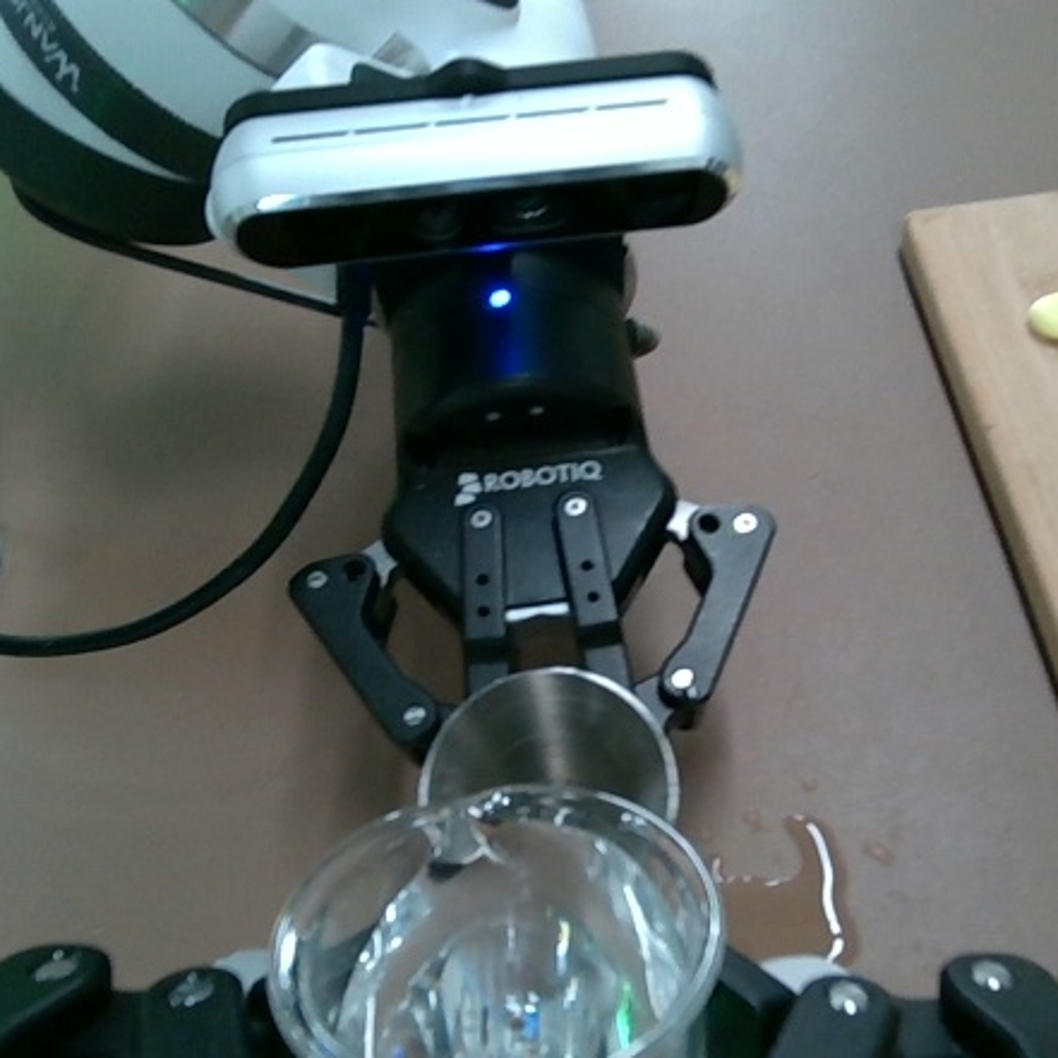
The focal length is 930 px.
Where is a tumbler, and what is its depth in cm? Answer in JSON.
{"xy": [495, 956], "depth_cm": 12.1}
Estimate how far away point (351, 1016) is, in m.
0.108
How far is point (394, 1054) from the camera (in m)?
0.101
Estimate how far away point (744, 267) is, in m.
0.437
